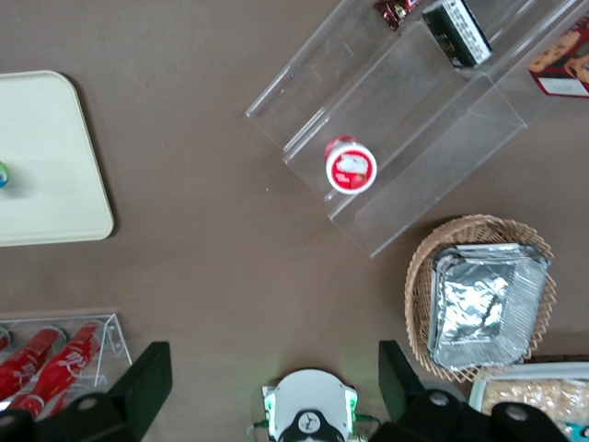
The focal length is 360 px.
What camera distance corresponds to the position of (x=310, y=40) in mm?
494

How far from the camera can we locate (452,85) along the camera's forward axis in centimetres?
48.9

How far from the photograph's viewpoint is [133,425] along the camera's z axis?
0.333 feet

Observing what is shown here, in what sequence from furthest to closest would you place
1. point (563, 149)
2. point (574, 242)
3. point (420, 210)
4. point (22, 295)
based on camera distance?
point (22, 295), point (574, 242), point (563, 149), point (420, 210)

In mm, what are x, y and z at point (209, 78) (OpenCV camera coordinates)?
(-130, -208, 515)

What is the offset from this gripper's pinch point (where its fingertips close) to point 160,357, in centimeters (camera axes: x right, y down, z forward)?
(-4.0, -0.5, -2.9)

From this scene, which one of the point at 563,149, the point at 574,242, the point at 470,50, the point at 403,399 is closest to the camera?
the point at 403,399

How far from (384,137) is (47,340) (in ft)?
2.253

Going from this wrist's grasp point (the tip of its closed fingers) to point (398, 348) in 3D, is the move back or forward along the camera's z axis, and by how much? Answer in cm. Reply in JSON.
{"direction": "back", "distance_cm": 2.2}

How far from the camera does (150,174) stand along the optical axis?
1.867 feet

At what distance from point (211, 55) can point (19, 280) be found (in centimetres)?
53.7

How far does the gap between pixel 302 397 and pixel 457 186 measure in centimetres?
46.9

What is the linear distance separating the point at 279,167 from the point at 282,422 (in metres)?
0.452

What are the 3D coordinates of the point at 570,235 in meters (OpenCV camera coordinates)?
(0.460, 0.023, 0.595)

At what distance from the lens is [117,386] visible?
106mm

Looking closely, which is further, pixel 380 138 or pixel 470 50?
pixel 380 138

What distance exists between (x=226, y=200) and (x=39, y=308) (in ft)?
1.423

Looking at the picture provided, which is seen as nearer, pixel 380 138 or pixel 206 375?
pixel 380 138

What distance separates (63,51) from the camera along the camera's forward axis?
1.651 feet

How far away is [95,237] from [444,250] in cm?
57.3

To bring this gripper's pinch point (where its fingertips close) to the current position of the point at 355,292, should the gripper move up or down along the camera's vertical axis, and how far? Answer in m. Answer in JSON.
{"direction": "down", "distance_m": 0.075}

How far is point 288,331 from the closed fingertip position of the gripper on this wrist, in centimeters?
54.4

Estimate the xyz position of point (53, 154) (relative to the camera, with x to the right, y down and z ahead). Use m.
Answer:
(-0.388, -0.107, 0.556)

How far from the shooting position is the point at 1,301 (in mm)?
662

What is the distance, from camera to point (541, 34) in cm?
36.8

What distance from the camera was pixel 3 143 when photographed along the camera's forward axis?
21.70 inches

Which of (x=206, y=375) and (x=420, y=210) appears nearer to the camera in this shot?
(x=420, y=210)
